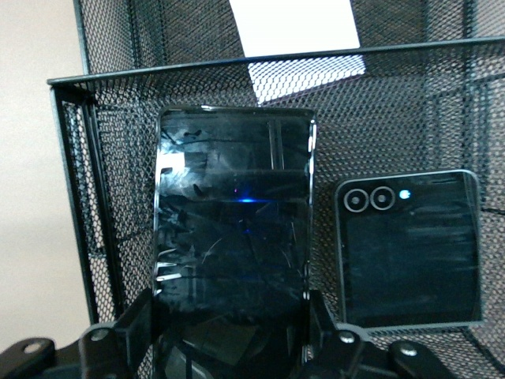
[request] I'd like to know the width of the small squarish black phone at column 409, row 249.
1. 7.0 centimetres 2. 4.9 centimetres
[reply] 1
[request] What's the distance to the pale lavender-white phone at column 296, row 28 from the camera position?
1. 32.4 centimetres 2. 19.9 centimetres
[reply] 2
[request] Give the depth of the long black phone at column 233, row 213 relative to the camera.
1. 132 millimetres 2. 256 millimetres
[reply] 1
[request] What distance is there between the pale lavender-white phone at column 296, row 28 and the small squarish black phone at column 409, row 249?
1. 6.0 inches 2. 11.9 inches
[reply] 1
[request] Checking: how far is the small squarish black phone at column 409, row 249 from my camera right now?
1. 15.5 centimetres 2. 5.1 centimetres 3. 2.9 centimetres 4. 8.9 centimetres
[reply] 1
